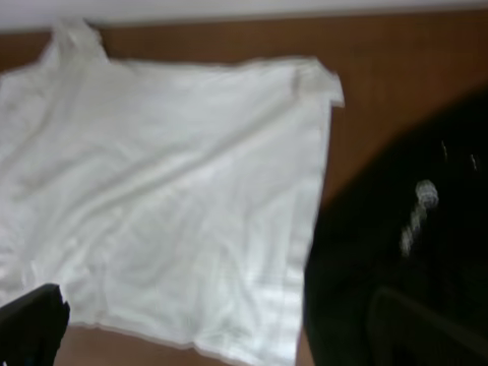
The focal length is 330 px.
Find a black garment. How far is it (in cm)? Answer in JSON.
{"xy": [474, 151], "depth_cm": 41.5}
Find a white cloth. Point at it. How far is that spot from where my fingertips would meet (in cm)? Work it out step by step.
Where the fingertips would meet: pixel (216, 303), depth ≈ 9.5 cm
White cloth: pixel (153, 161), depth ≈ 53.2 cm
Forward = object depth - fingertip depth = 53.2 - 9.5 = 43.7 cm
Right of the fingertips ≈ -10.2 cm
Down from the fingertips ≈ -6.9 cm
Total distance = sqrt(forward^2 + right^2 + down^2) = sqrt(43.7^2 + (-10.2)^2 + (-6.9)^2) = 45.4 cm
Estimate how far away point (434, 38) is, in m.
0.477
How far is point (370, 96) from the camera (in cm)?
47.9
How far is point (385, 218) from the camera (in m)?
0.432
